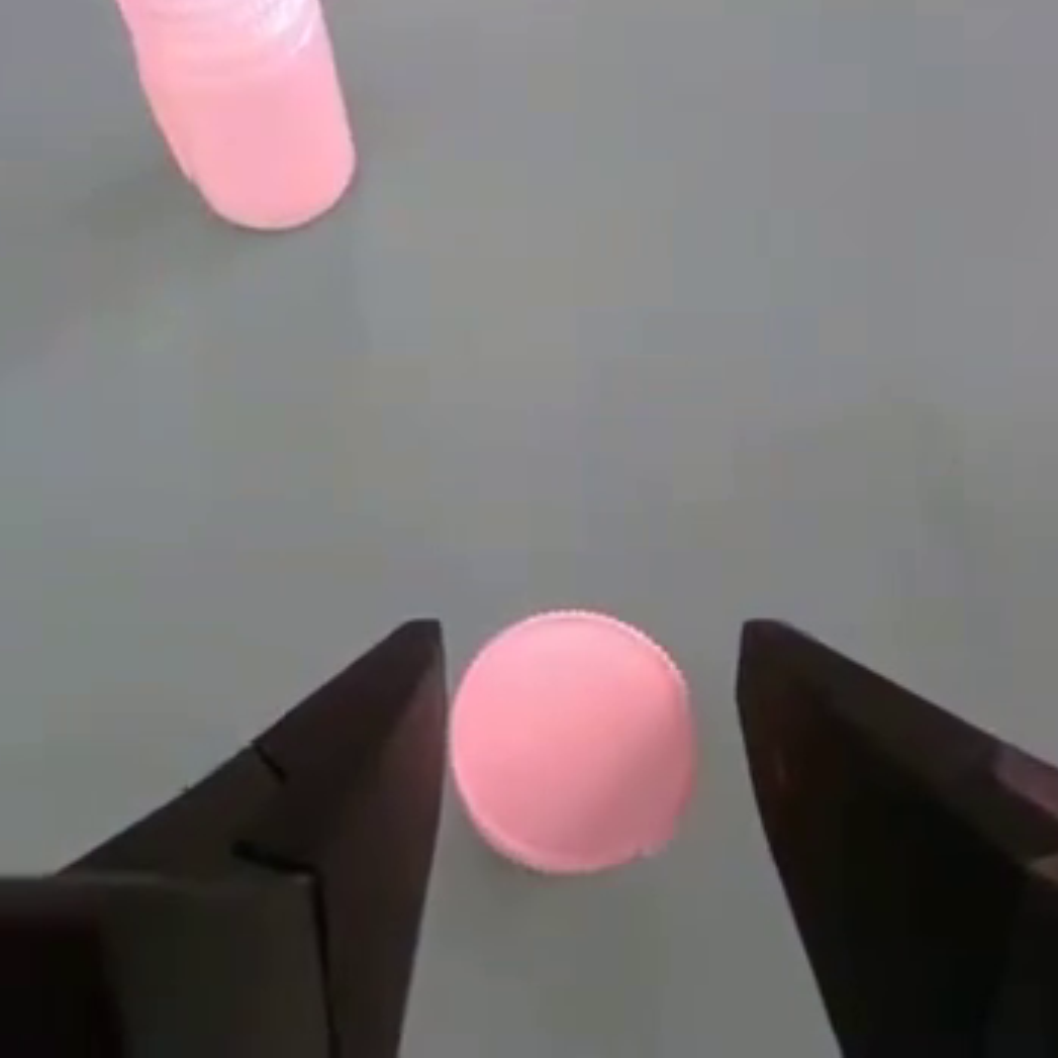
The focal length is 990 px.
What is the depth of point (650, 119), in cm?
21.0
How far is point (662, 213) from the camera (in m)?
0.200
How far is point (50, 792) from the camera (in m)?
0.158
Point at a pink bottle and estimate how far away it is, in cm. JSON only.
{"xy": [228, 22], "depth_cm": 15.8}
